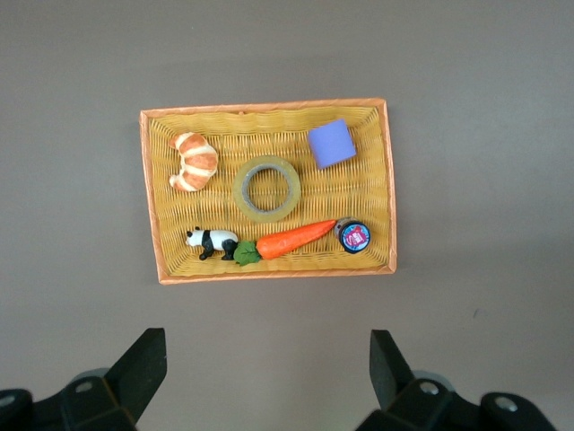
* **length estimate for the basket:** 39.8 centimeters
* **the basket camera distance:** 61.4 centimeters
* **Distance (the tape near (256,165), the basket near (355,189)):** 17.9 centimeters
* **width across the tape near (256,165):** 11.3 centimeters
